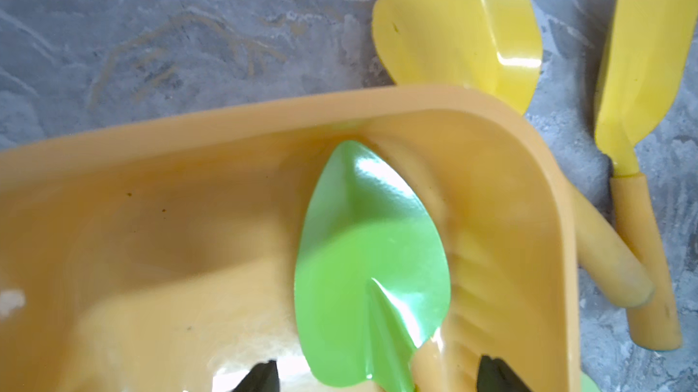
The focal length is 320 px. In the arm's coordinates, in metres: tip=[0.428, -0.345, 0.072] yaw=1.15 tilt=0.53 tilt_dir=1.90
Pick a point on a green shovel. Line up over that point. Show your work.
Green shovel: pixel (372, 281)
Going straight down, the gripper lands at: (342, 314)
Offset right in the image: about 0.013 m
Offset up in the image: about 0.011 m
Image right, in the arm's axes = (cos(yaw), sin(yaw)) = (cos(1.15), sin(1.15)) = (0.408, 0.913)
Image up, in the arm's axes = (-sin(yaw), cos(yaw)) = (-0.913, 0.408)
Move = offset right * image right + offset up * image up = 0.013 * (0.408, 0.913) + 0.011 * (-0.913, 0.408) = (-0.005, 0.016) m
New position = tip + move = (0.428, -0.345) + (-0.005, 0.016) = (0.423, -0.329) m
Distance to move = sqrt((-0.005)^2 + 0.016^2) = 0.017 m
Lined up before the move (within 0.02 m)? 0.017 < 0.02, so yes
